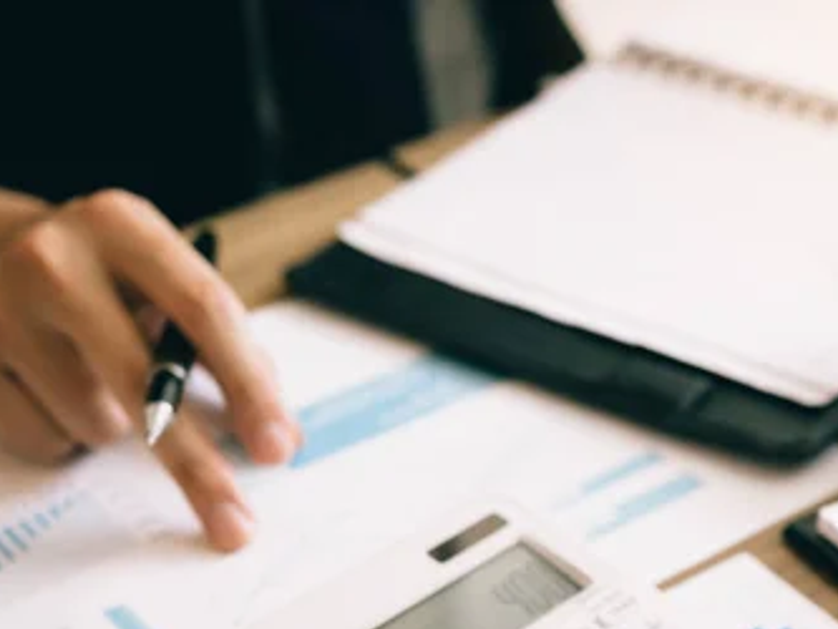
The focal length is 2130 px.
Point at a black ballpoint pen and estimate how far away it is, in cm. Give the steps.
Location: (172, 363)
Opposite edges: (149, 446), (207, 227)
Size in the image = √((207 - 149)² + (446 - 227)²) = 227 px
Real size ≈ 8.3 cm
Depth = focal length · real size / size in the image = 2130 · 8.3 / 227 = 77.9 cm
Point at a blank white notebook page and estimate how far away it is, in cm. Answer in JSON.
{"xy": [670, 222], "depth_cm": 90.2}
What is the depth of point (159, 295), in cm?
79.9
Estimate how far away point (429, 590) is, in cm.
70.5
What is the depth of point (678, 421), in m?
0.81
